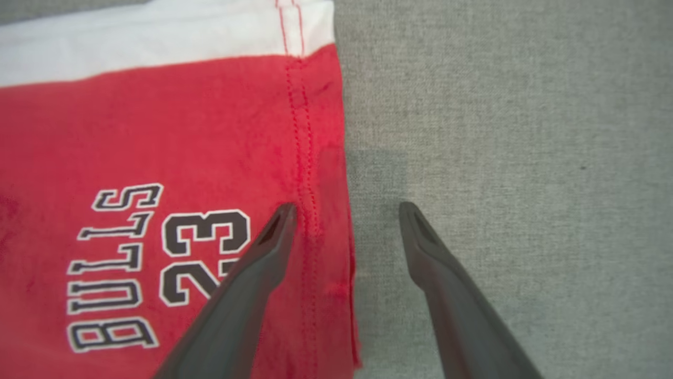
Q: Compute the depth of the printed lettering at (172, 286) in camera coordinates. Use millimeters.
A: 92 millimeters.
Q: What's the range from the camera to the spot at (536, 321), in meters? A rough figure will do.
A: 0.11 meters.
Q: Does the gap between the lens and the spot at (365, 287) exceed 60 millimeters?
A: Yes.
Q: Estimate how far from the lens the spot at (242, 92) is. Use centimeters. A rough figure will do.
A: 10 centimeters.
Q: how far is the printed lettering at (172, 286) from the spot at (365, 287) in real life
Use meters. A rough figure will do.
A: 0.07 meters.
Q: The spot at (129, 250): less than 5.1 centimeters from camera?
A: No.
